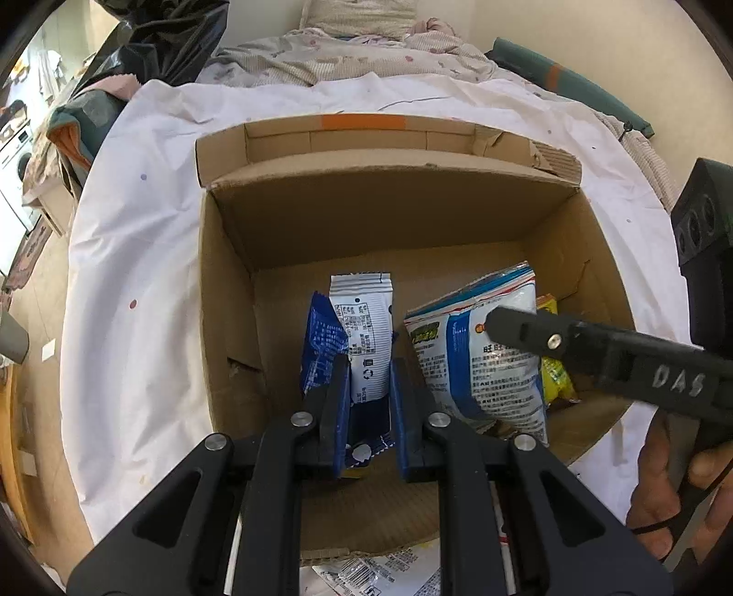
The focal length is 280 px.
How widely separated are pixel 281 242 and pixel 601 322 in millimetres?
269

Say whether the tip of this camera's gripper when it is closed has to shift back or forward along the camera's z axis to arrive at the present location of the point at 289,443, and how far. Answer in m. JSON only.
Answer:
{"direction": "back", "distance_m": 0.064}

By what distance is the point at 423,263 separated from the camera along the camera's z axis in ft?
0.79

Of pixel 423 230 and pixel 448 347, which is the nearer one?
pixel 448 347

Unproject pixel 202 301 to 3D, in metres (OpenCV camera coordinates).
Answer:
(-0.068, 0.003, 0.102)

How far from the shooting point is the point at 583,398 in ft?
0.61

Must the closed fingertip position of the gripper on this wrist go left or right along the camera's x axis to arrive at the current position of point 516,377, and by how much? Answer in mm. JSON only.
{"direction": "right", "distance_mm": 80}

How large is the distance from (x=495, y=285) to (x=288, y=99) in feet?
2.00

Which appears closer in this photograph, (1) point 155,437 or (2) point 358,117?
(1) point 155,437

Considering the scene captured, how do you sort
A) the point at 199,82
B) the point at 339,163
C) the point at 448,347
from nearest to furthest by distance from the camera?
the point at 339,163 < the point at 448,347 < the point at 199,82

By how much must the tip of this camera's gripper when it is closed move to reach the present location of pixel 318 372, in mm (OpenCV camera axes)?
(-27, 9, 21)

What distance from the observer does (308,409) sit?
86 mm

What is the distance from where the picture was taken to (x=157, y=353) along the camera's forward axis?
196 millimetres

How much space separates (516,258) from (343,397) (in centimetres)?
24.9

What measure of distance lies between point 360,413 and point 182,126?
0.48 m

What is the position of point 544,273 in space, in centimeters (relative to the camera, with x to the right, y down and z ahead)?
(17.9, -2.1, 24.6)

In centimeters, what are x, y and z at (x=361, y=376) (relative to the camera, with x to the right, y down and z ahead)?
(-0.3, 3.3, 11.1)

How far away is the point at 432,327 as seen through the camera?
7.02 inches

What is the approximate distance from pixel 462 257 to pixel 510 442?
0.674 feet

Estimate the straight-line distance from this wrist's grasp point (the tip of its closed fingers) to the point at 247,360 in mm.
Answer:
76

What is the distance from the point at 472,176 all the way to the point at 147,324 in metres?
0.30

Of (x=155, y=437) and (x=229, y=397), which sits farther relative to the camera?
(x=155, y=437)

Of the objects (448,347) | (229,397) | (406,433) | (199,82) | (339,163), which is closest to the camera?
(406,433)

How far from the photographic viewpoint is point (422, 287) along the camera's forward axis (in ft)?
0.77

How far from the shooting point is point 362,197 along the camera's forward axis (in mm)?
160

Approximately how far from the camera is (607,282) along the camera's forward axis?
172 mm

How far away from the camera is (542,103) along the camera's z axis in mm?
543
